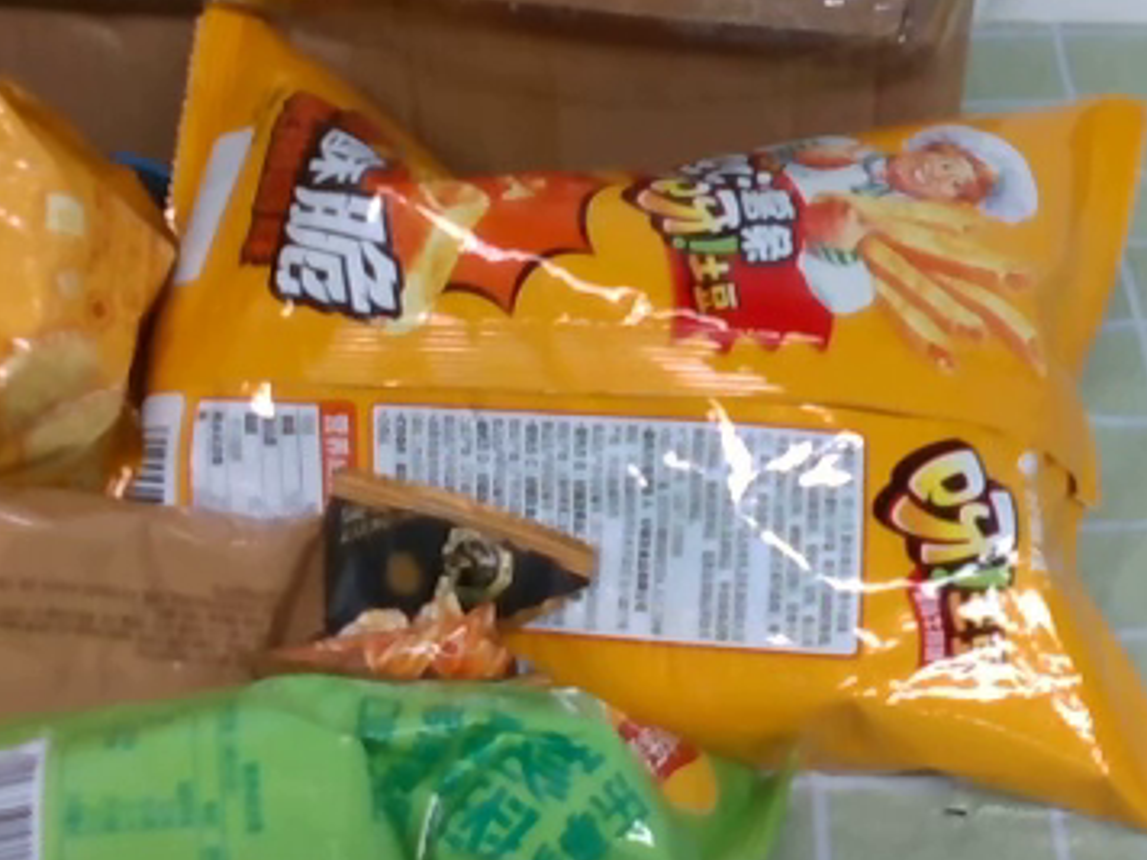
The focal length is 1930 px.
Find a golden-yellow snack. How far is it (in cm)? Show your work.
Position in the image: (778, 375)
Endpoints: (153, 366), (1092, 461)
Size in the image = sqrt((1092 - 153)**2 + (461 - 366)**2) = 944 px
True size ~ 20.6 cm
Distance = focal length * true size / size in the image = 1930 * 20.6 / 944 = 42.1 cm
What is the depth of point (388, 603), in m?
0.381
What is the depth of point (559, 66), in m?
0.464
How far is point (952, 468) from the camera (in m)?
0.394
